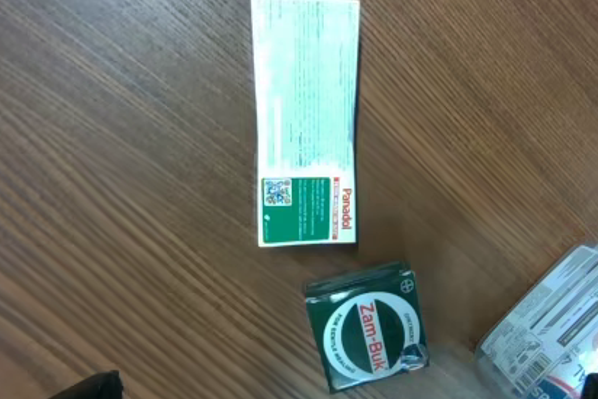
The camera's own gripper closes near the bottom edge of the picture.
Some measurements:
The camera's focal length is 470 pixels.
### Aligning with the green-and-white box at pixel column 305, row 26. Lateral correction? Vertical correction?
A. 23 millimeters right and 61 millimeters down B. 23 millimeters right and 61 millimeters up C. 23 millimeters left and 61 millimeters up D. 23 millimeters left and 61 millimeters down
C

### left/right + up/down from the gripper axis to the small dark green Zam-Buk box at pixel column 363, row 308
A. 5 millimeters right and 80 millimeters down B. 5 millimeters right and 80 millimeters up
A

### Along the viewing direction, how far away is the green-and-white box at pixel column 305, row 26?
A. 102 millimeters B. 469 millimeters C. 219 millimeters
C

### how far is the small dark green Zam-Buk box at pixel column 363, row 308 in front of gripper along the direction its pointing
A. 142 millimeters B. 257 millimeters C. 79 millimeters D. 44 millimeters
A

